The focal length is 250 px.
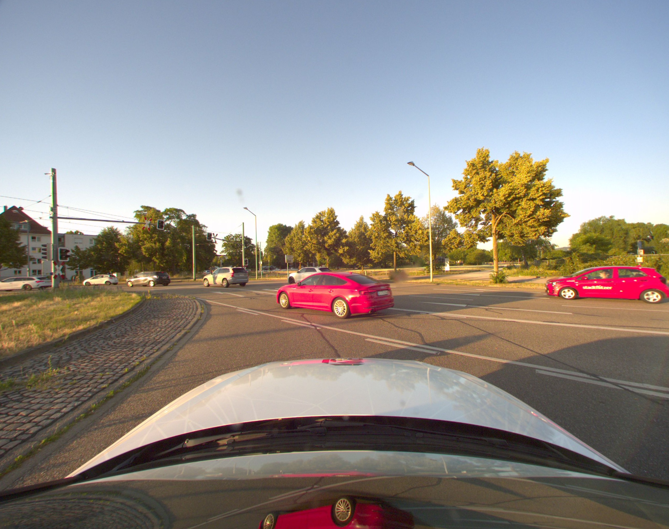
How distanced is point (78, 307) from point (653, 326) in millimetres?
17623

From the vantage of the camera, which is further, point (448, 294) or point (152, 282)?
point (152, 282)

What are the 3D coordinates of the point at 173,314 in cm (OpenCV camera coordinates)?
(-537, 164, 810)

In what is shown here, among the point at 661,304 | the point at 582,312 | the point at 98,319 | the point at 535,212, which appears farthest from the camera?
the point at 535,212

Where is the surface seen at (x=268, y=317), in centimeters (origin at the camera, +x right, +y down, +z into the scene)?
(-217, 164, 763)

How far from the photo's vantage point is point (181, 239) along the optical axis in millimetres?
46026

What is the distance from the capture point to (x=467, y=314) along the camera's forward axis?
310 inches

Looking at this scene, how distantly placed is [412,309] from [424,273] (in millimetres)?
24385

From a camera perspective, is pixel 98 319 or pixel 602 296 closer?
pixel 98 319

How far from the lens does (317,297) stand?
8.15m

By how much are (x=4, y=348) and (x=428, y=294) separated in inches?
555

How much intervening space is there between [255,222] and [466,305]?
33761 millimetres

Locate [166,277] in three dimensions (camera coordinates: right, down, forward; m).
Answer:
(-18.01, 1.52, 26.11)

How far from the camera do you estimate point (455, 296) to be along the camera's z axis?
12.4 metres

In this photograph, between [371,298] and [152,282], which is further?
[152,282]

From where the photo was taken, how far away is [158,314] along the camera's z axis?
795 cm

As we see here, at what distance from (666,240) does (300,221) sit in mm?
83535

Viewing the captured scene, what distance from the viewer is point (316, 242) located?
3115 centimetres

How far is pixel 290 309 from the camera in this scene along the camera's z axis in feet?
29.7

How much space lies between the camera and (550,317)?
7.33 meters

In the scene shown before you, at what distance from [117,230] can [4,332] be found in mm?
59943

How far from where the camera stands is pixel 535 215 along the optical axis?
15917 mm

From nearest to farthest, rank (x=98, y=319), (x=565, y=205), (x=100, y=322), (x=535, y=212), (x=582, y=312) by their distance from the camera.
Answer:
1. (x=100, y=322)
2. (x=98, y=319)
3. (x=582, y=312)
4. (x=535, y=212)
5. (x=565, y=205)
